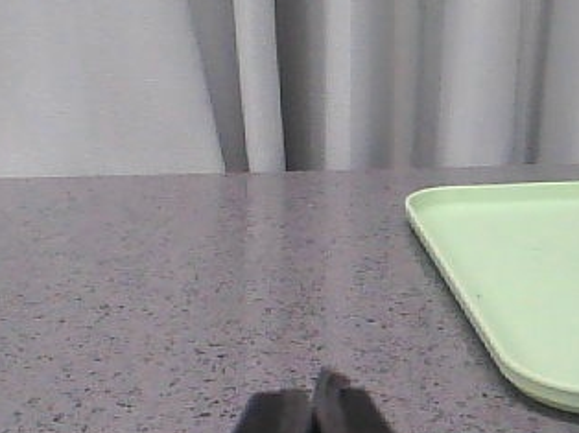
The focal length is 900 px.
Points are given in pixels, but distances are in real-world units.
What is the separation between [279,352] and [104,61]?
0.334 m

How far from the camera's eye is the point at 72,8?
0.626 meters

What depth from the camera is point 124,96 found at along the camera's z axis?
646mm

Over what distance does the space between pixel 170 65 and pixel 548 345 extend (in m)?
0.365

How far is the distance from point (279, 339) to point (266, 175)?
0.281 m

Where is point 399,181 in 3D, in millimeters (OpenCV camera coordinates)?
(77, -25, 633)

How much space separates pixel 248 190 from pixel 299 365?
26.9 cm

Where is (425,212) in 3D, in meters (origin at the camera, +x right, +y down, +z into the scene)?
(0.082, -0.002, 0.546)

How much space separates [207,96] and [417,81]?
159 mm

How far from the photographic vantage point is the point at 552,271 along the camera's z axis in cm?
45.2

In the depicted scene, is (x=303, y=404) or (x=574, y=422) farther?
(x=574, y=422)

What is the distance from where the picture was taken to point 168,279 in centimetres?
46.0

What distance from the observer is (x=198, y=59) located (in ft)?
2.111

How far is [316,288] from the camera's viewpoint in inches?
17.49

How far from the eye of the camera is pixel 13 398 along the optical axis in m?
0.344

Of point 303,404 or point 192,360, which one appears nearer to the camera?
point 303,404

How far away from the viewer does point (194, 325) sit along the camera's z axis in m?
0.405

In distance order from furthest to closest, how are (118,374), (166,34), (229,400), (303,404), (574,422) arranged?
(166,34) → (118,374) → (229,400) → (574,422) → (303,404)

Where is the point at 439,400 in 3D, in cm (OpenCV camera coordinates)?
(5.6, 6.9, 33.4)

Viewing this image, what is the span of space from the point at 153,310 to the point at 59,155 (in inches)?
10.76

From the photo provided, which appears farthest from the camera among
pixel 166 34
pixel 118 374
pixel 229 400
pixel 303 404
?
pixel 166 34

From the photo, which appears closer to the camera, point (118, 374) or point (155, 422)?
point (155, 422)

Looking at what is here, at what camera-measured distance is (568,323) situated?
1.285ft
